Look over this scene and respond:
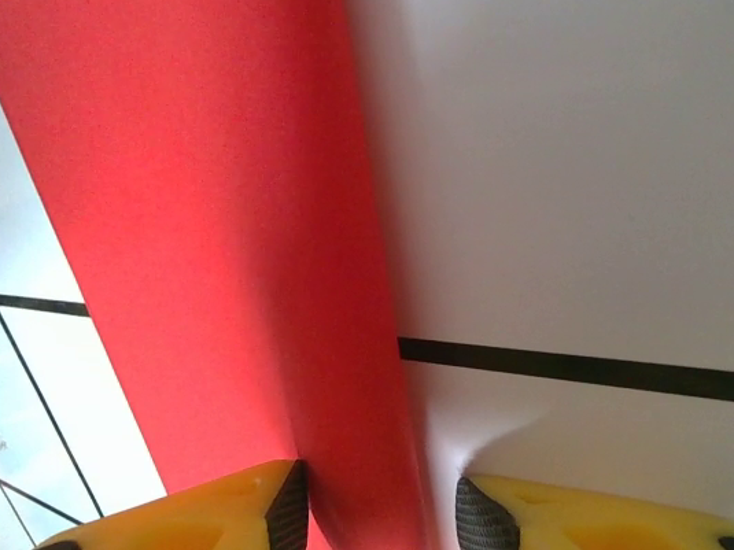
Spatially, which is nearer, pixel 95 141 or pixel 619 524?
pixel 619 524

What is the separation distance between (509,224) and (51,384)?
5.84 inches

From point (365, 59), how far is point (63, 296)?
104 millimetres

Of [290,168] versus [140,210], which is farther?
[140,210]

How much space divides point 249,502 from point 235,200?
0.042 m

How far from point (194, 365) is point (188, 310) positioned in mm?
12

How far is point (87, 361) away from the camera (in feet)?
0.449

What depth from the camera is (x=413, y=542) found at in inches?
3.46

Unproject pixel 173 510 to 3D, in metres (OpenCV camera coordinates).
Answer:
(-0.026, 0.031, 0.072)

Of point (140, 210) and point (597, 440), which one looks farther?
point (140, 210)

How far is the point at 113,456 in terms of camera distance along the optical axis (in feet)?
0.498

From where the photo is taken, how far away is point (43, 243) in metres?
0.123

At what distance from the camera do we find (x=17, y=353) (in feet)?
0.525

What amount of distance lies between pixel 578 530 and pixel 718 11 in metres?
0.058

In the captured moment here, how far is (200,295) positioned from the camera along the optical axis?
9.3 centimetres

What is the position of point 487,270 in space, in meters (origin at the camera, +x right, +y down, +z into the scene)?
(0.014, 0.000, 0.061)

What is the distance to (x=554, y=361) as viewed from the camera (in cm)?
6.1

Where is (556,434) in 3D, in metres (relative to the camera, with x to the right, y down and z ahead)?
(0.023, 0.020, 0.066)

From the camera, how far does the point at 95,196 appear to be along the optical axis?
0.330 ft

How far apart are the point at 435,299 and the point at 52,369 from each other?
12.9cm

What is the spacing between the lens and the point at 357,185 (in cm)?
6.6
